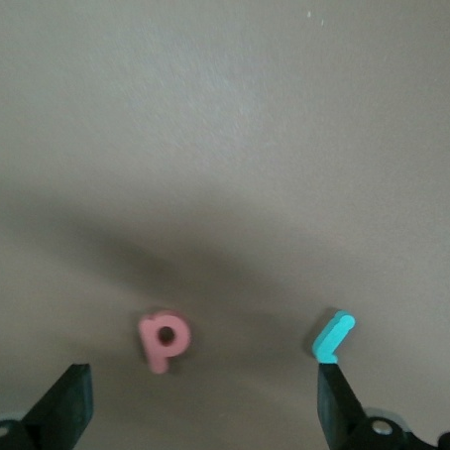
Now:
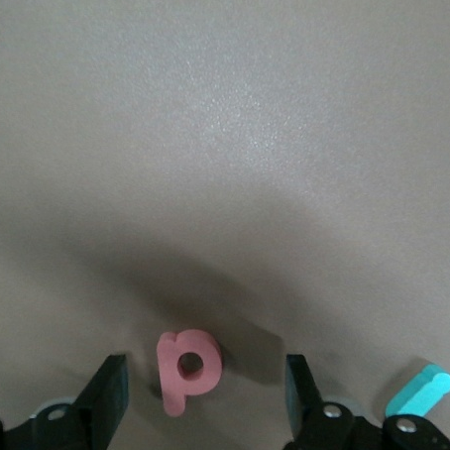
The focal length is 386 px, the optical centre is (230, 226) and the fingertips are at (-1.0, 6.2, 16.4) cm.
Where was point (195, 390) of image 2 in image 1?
[172, 352]
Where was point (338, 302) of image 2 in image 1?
[269, 273]
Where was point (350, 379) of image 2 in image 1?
[284, 328]
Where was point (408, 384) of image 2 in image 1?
[325, 327]
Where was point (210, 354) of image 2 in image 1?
[181, 326]
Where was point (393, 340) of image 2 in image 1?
[311, 297]
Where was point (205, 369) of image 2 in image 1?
[178, 337]
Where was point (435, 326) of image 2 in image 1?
[341, 281]
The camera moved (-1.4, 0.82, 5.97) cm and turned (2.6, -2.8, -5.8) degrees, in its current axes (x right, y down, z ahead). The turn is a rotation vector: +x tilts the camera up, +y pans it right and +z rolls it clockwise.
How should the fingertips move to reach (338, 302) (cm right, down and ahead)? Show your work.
Match in image 1: (269, 273)
Lens distortion: small
With the camera's turn undone = (269, 273) rotated by (-2.6, 2.8, 5.8) degrees = (283, 296)
Parallax in x = 283 - 338 = -55 px
Pixels from centre = 283 - 230 = 53 px
Depth = (focal length × move right - pixels from centre × move ahead) / parallax = (386 × (-1.4) - 53 × 5.97) / (-55) = (-540.4 - 316.41) / (-55) = -856.81 / (-55) = 15.6 cm
Right of the camera = (x - centre x) × depth / focal length = (338 - 230) × 15.6 / 386 = 4.4 cm
Down from the camera = (y - centre y) × depth / focal length = (302 - 226) × 15.6 / 386 = 3.1 cm
From the fingertips = (right, down, depth) - fingertips = (4.4, 3.1, 15.6) - (-1.0, 6.2, 16.4) = (5.4, -3.1, -0.8) cm
Between the fingers? no
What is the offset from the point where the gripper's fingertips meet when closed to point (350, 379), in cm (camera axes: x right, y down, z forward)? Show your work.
Match in image 1: (284, 328)
Lens distortion: small
With the camera's turn undone = (284, 328) rotated by (-2.6, 2.8, 5.8) degrees = (292, 354)
Parallax in x = 292 - 350 = -58 px
Pixels from centre = 292 - 230 = 62 px
Depth = (focal length × move right - pixels from centre × move ahead) / parallax = (386 × (-1.4) - 62 × 5.97) / (-58) = (-540.4 - 370.14) / (-58) = -910.54 / (-58) = 15.7 cm
Right of the camera = (x - centre x) × depth / focal length = (350 - 230) × 15.7 / 386 = 4.9 cm
Down from the camera = (y - centre y) × depth / focal length = (379 - 226) × 15.7 / 386 = 6.2 cm
From the fingertips = (right, down, depth) - fingertips = (4.9, 6.2, 15.7) - (-1.0, 6.2, 16.4) = (5.9, 0.0, -0.7) cm
Between the fingers? no
